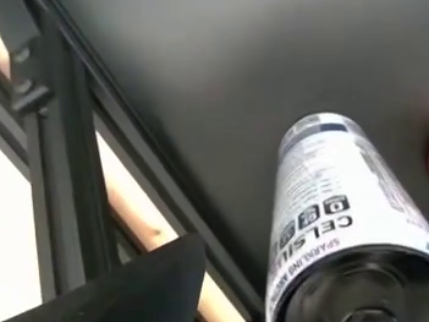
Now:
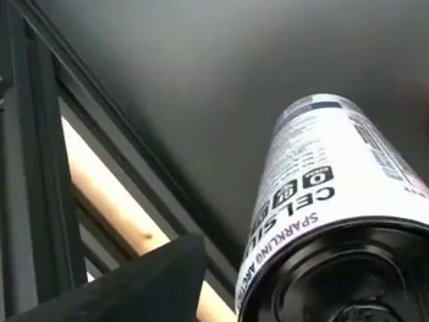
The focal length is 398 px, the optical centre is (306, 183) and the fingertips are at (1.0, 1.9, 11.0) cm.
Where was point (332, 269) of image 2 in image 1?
[346, 281]
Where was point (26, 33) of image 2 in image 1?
[63, 45]
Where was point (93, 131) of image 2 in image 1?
[114, 134]
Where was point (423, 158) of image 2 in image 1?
[414, 174]
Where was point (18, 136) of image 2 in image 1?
[63, 144]
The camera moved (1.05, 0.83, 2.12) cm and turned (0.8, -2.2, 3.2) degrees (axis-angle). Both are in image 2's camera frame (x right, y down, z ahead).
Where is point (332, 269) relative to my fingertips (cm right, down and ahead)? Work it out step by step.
Same point in image 1: (346, 281)
Lens distortion: small
With the camera's turn undone = (346, 281) rotated by (-0.8, 2.2, -3.2) degrees = (367, 285)
Shift in x = 367 - 332 = 35 px
Pixels from centre = 367 - 306 = 61 px
Depth = (focal length * move right - pixels from centre * move ahead) / shift = (398 * 1.05 - 61 * 2.12) / 35 = (417.9 - 129.32) / 35 = 288.58 / 35 = 8.2 cm
Right of the camera = (x - centre x) * depth / focal length = (332 - 306) * 8.2 / 398 = 0.5 cm
Down from the camera = (y - centre y) * depth / focal length = (269 - 183) * 8.2 / 398 = 1.8 cm
From the fingertips = (right, down, depth) - fingertips = (0.5, 1.8, 8.2) - (1.0, 1.9, 11.0) = (-0.5, -0.1, -2.8) cm
Between the fingers? maybe
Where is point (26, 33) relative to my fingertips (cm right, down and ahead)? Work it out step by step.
Same point in image 1: (63, 45)
Lens distortion: small
With the camera's turn undone = (63, 45) rotated by (-0.8, 2.2, -3.2) degrees = (78, 67)
Shift in x = 78 - 26 = 52 px
Pixels from centre = 78 - 306 = -228 px
Depth = (focal length * move right - pixels from centre * move ahead) / shift = (398 * 1.05 - (-228) * 2.12) / 52 = (417.9 - (-483.36)) / 52 = 901.26 / 52 = 17.3 cm
Right of the camera: about -12.4 cm
Down from the camera: about -6.6 cm
From the fingertips = (right, down, depth) - fingertips = (-12.4, -6.6, 17.3) - (1.0, 1.9, 11.0) = (-13.4, -8.5, 6.3) cm
Between the fingers? no
